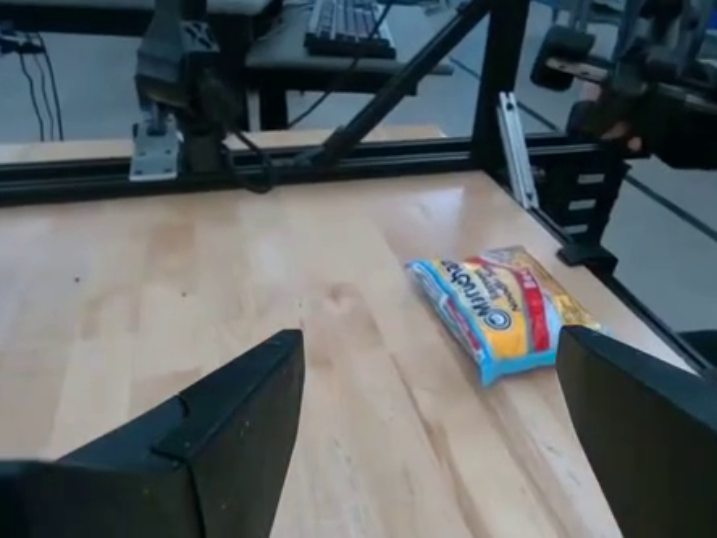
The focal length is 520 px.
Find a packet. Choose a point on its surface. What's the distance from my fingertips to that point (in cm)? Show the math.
Where the fingertips would meet: pixel (427, 343), depth ≈ 11.0 cm
Packet: pixel (506, 306), depth ≈ 40.0 cm
Forward = object depth − fingertip depth = 40.0 − 11.0 = 29.0 cm
Right of the fingertips ≈ 8.7 cm
Down from the fingertips ≈ 2.2 cm
Distance = √(forward² + right² + down²) = √(29.0² + 8.7² + 2.2²) = 30.4 cm
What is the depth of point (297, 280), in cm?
47.8
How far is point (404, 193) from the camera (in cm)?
63.6
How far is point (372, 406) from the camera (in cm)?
36.2
